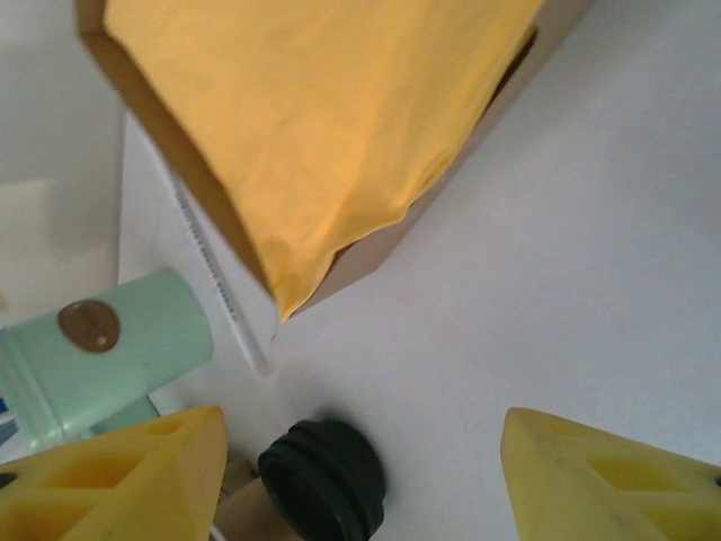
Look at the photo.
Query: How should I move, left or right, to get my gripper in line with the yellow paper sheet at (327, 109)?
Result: left
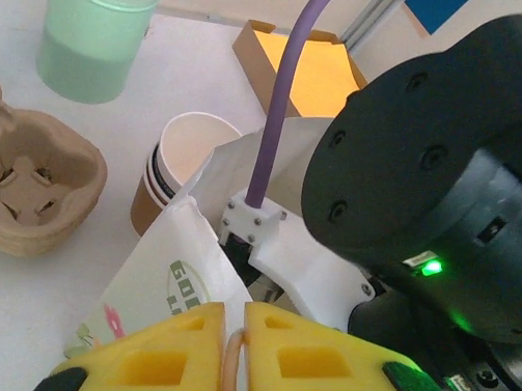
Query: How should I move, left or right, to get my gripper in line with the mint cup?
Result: left
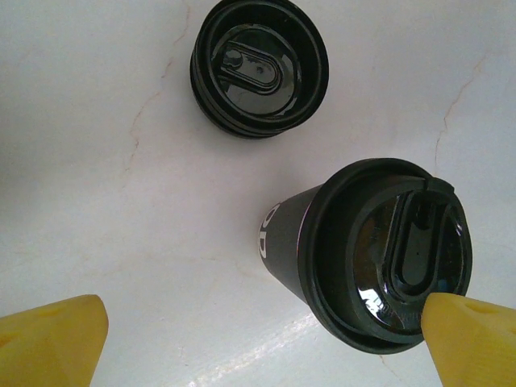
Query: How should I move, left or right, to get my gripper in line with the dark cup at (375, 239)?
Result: right
